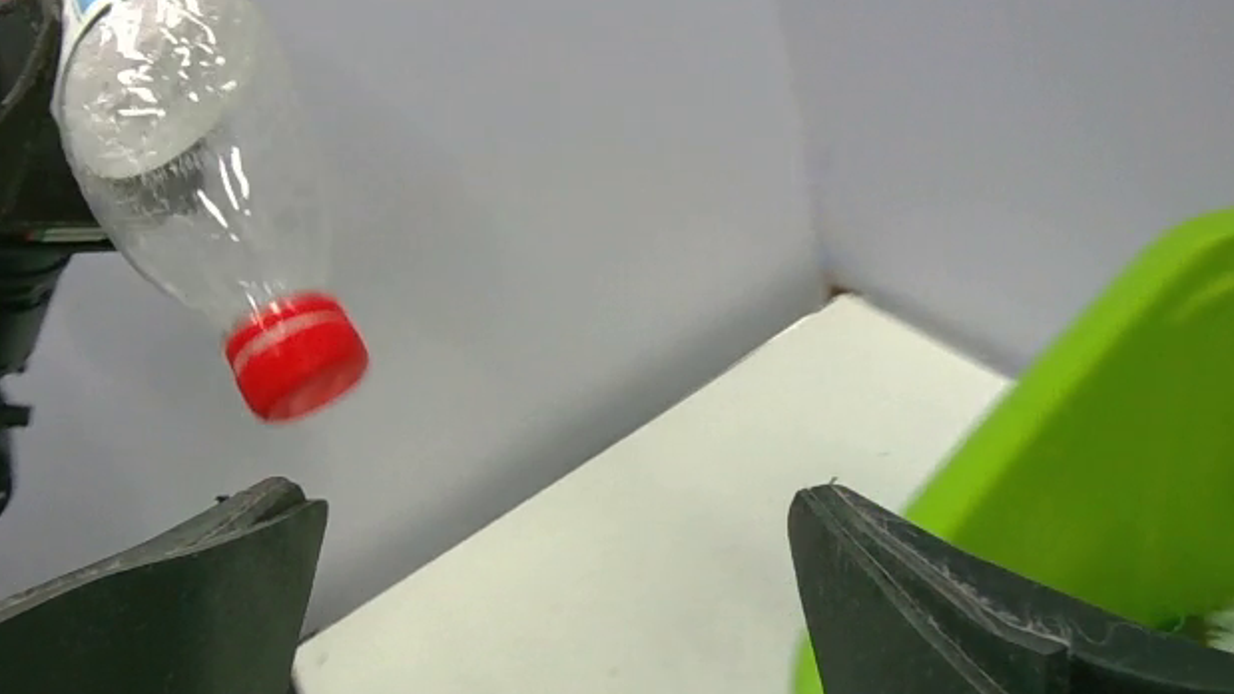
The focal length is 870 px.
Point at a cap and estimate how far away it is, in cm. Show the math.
Position in the image: (298, 353)
Opposite edges: (237, 385), (353, 327)
Size in pixels = √((353 − 237)² + (385 − 327)²) = 130 px
True size ≈ 3.3 cm
Distance from the camera = focal length × true size ÷ size in pixels = 870 × 3.3 ÷ 130 = 22.1 cm
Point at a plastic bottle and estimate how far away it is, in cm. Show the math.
Position in the image: (174, 94)
Opposite edges: (82, 191), (305, 131)
Size in pixels = √((305 − 82)² + (191 − 131)²) = 231 px
True size ≈ 6.2 cm
Distance from the camera = focal length × true size ÷ size in pixels = 870 × 6.2 ÷ 231 = 23.4 cm
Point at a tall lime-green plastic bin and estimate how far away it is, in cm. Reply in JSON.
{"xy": [1155, 481], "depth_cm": 38.0}
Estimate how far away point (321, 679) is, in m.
0.799
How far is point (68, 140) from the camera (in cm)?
23.3
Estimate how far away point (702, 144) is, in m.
0.841
